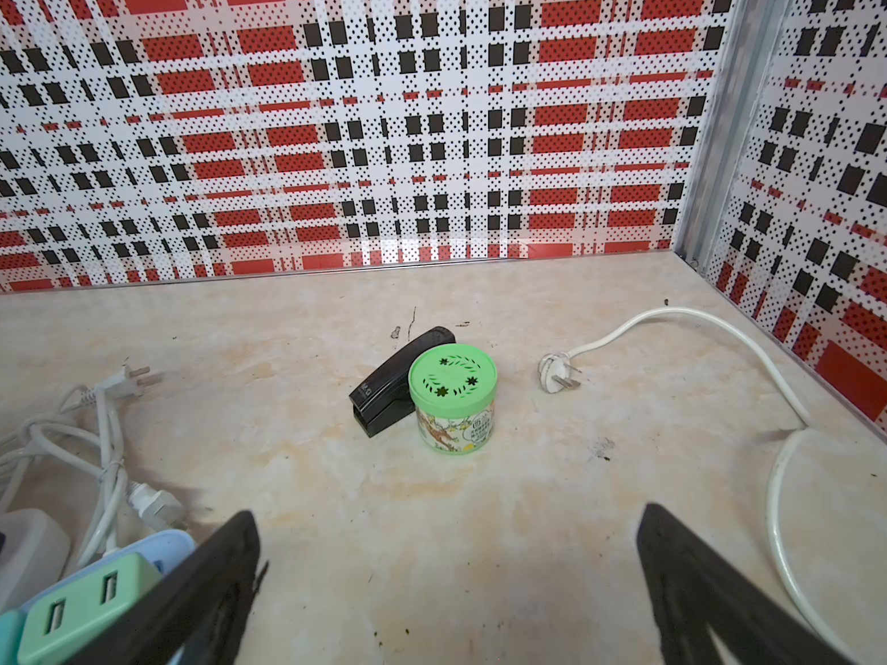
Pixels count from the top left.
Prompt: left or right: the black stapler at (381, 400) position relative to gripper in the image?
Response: Left

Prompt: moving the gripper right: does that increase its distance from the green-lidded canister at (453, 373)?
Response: No

